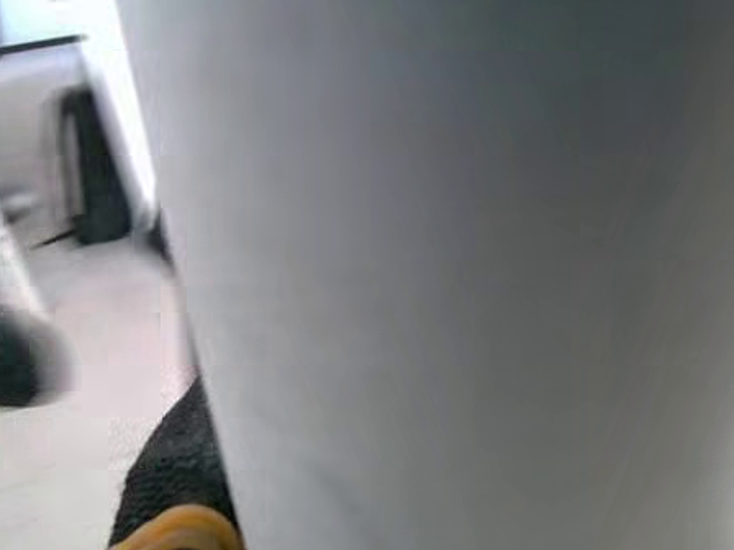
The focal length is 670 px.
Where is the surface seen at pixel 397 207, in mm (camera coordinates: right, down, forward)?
(2, -5, 50)

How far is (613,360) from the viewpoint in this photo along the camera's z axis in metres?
0.069

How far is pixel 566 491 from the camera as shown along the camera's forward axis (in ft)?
0.265

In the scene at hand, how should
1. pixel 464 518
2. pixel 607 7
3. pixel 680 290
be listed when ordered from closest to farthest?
1. pixel 607 7
2. pixel 680 290
3. pixel 464 518

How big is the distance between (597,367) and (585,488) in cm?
2.0

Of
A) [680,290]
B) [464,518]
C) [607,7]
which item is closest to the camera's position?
[607,7]

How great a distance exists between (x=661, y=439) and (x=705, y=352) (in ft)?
0.047

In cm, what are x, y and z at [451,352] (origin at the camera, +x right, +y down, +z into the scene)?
(0.9, 0.8, 6.8)

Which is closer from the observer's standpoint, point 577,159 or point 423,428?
point 577,159

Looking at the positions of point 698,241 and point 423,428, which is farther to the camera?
point 423,428

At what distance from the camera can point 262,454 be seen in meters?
0.064

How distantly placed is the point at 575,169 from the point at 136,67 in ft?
0.175

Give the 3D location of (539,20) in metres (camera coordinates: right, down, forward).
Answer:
(0.011, -0.016, 0.041)

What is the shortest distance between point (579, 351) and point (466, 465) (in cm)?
2.2

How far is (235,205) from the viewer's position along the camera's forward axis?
0.065m

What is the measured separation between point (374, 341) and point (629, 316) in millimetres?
25

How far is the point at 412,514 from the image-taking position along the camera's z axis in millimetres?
85

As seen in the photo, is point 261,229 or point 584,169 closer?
point 584,169

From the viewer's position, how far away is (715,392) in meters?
0.073

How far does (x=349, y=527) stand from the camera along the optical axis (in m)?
0.089

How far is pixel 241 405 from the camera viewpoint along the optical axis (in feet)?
0.218

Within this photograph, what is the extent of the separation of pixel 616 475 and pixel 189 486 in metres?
0.049

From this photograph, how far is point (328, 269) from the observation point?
0.062 meters
